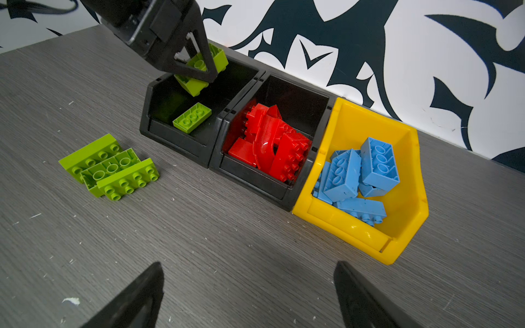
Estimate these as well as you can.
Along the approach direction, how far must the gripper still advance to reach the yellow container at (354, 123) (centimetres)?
22 cm
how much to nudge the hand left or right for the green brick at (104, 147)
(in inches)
8 in left
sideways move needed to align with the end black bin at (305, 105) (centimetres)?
8 cm right
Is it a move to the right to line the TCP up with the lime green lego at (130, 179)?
no
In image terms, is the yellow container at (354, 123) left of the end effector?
no
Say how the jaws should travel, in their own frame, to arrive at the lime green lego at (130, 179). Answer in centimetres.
16 cm left, then 3 cm down, then 14 cm forward
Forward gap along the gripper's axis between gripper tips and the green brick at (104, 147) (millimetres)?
168 mm
